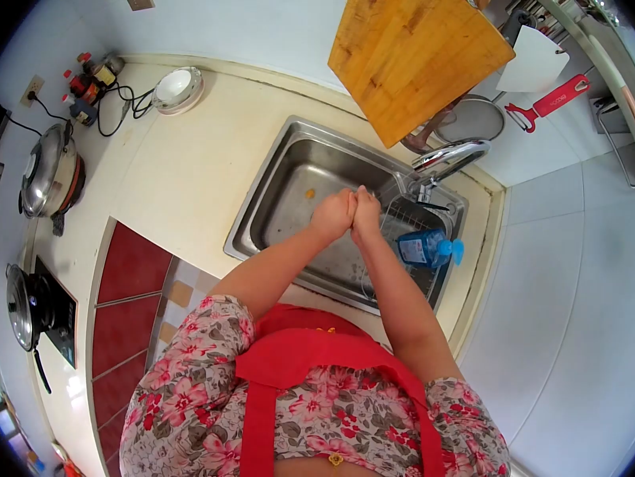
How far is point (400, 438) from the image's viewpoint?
6.39 inches

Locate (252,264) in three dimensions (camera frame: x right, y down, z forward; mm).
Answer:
(-94, 38, 343)

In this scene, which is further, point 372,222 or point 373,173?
point 373,173

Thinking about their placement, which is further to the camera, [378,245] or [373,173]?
[373,173]

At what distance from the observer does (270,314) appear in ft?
1.52

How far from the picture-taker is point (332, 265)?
809 millimetres

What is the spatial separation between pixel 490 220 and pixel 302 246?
0.66 m

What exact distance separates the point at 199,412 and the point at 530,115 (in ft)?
1.77

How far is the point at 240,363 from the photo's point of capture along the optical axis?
0.23 meters

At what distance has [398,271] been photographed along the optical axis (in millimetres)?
388

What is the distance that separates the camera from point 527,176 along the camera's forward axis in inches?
21.21

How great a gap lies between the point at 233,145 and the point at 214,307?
498mm

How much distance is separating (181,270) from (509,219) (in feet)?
5.07

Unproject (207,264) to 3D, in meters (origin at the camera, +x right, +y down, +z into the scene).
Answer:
(-0.289, 0.066, 0.595)

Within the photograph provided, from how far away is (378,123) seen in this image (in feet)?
1.34

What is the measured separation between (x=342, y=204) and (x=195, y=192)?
0.42 m

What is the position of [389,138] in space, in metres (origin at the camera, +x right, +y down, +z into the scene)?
(0.131, -0.183, 0.408)

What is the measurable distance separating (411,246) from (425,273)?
14.5 cm

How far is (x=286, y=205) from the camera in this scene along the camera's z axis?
0.82 meters

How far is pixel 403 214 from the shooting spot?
73.9 centimetres
